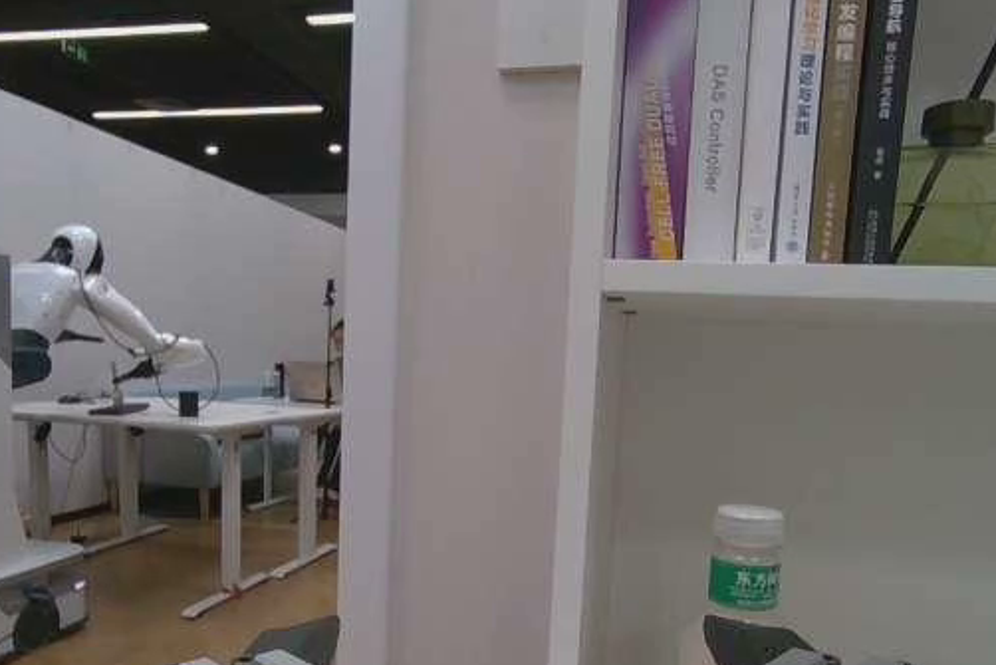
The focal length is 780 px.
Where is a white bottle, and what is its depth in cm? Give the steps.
Position in the image: (747, 531)
Endpoints: (707, 595), (780, 616)
Size in the image = √((780 − 707)² + (616 − 595)²) = 76 px
Physical size ≈ 4.4 cm
Distance from the camera = focal length × physical size / size in the image = 780 × 4.4 / 76 = 45.2 cm
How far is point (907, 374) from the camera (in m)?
0.625
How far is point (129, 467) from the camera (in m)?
3.900
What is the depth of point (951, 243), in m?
0.501
